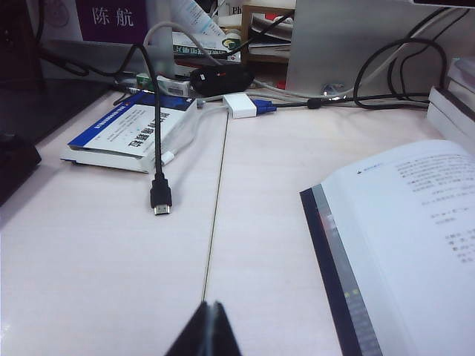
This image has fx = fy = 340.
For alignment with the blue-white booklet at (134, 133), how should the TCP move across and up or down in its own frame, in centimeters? 12.5 cm left; 6.9 cm down
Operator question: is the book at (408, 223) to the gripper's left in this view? No
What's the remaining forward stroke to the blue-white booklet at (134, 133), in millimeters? 314 mm
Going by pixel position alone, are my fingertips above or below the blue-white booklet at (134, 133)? Below
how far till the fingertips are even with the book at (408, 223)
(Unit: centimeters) 15.3 cm
